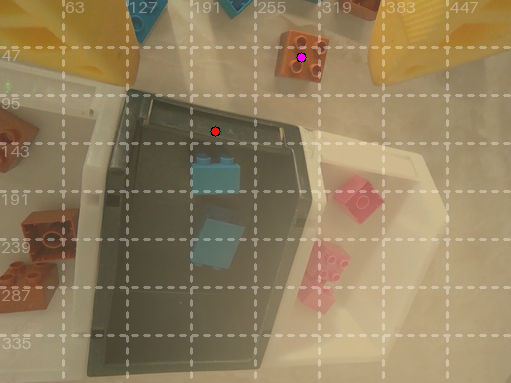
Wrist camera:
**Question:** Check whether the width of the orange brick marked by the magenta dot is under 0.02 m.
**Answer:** No.

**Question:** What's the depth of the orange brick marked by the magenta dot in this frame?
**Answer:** 0.228 m.

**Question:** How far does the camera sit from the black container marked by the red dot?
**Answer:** 0.207 m.

